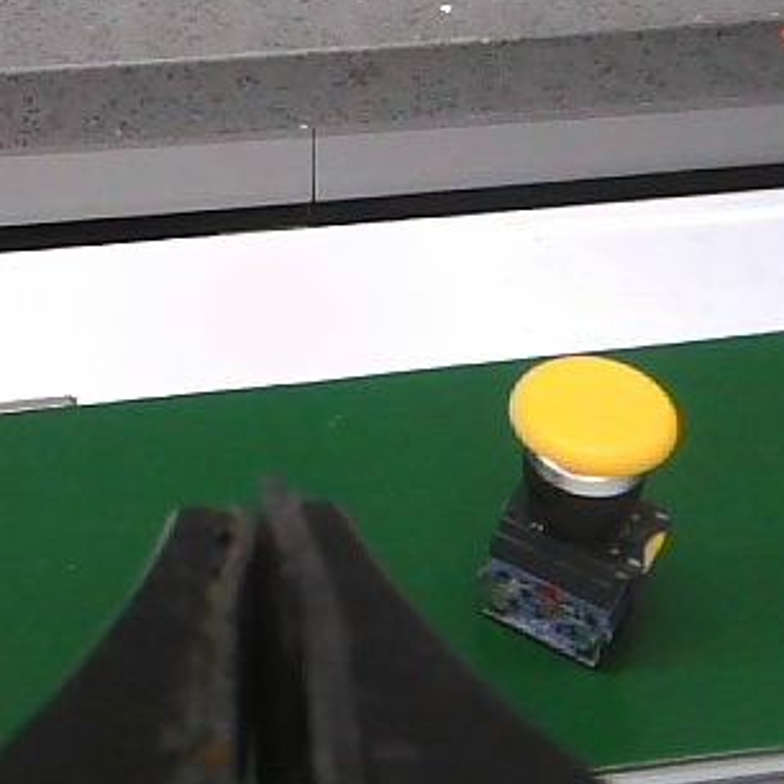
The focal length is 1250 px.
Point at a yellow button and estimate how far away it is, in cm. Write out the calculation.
Pixel: (595, 416)
Edges: (511, 416), (677, 416)
Span in pixels = 677 - 511 = 166 px
Physical span ≈ 3.8 cm
Distance from the camera = focal length × physical span / span in pixels = 1250 × 3.8 / 166 = 28.6 cm
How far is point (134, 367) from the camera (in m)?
0.531
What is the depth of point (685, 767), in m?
0.309
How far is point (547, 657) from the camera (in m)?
0.331
